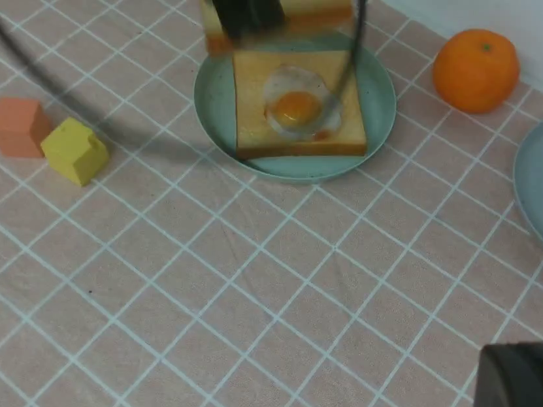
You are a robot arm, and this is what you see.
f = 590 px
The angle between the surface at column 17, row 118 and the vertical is 87°.
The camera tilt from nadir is 32°.
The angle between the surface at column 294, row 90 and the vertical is 82°.
